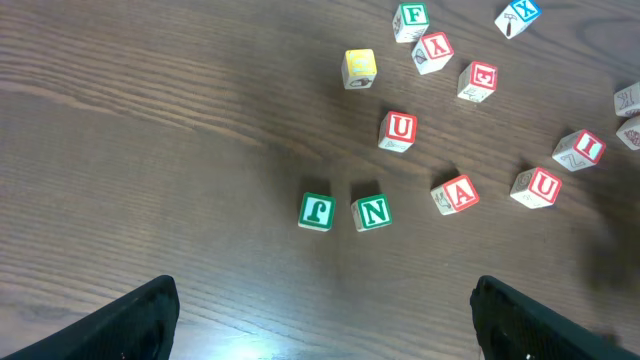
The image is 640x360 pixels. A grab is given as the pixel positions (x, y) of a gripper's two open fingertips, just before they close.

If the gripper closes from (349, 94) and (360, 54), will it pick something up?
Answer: Yes

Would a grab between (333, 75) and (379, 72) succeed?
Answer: Yes

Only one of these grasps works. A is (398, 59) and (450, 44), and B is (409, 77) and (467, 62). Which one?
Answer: A

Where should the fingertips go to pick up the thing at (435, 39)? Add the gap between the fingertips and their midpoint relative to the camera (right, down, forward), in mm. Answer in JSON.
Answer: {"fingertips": [[399, 67], [460, 58]], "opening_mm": 78, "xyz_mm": [128, -138, 380]}

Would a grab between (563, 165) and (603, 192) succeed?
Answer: No

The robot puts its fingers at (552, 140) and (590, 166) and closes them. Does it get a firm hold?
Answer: Yes

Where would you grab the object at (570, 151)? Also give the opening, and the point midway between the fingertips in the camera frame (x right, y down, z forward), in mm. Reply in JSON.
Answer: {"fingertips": [[543, 137], [599, 170]], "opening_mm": 73, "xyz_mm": [287, -31, 370]}

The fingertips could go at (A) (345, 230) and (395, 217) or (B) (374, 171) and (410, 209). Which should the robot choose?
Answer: A

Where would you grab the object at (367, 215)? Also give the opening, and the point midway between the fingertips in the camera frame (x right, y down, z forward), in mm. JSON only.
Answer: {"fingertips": [[344, 220], [392, 209]], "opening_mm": 51, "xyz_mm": [48, 35, 331]}

